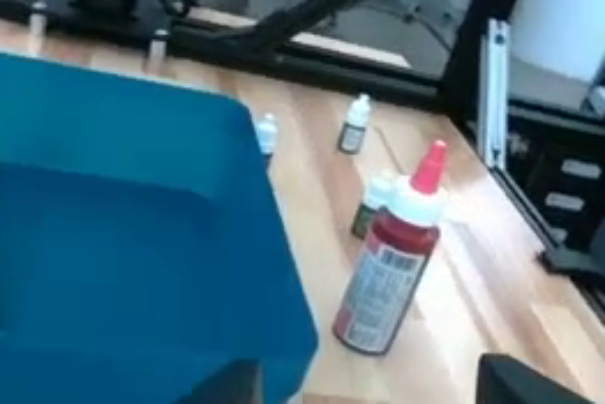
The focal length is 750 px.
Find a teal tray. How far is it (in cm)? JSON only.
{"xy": [142, 268], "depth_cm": 42.1}
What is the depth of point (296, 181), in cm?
56.9
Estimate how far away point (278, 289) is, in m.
0.343
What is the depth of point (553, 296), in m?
0.530
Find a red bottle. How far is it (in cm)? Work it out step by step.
Position in the image: (402, 236)
Edge pixels: (355, 346), (443, 143)
Apparent span = √((443 − 355)² + (346 − 143)²) = 221 px
Real span ≈ 11.9 cm
Depth = focal length × real span / apparent span = 750 × 11.9 / 221 = 40.4 cm
